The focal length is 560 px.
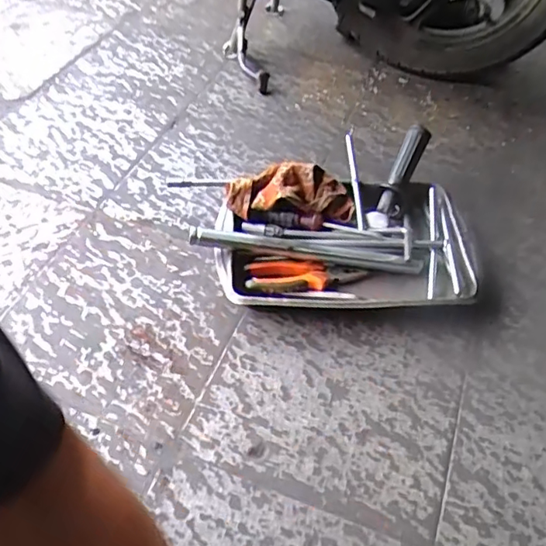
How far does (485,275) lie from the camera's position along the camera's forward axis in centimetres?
78.8

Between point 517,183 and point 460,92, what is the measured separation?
30.3 cm

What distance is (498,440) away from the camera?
2.138 feet

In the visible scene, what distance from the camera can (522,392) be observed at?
69.1cm

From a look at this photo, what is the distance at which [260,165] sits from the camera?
0.945m

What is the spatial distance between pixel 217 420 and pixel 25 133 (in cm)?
66.4

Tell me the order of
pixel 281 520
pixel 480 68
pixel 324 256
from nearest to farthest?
pixel 281 520 → pixel 324 256 → pixel 480 68

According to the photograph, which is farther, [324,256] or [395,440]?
[324,256]

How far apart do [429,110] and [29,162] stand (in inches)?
28.45

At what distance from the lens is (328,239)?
808mm

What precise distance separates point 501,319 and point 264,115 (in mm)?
563

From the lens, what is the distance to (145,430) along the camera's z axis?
0.646m

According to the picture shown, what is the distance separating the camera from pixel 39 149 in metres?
0.968

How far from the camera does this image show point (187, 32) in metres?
1.261

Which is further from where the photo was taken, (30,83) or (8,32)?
(8,32)

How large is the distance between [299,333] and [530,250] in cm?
38.7

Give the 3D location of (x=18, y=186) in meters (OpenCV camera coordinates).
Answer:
(-0.409, -0.139, 0.904)

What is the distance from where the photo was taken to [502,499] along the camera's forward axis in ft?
1.994

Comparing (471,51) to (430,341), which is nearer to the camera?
(430,341)

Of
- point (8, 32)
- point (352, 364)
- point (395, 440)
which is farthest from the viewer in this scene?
point (8, 32)

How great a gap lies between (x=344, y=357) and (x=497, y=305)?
228 mm

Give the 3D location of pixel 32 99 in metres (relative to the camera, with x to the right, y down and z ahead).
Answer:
(-0.455, -0.329, 1.069)

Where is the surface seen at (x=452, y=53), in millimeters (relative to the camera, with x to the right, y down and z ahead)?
(319, -391, 1001)
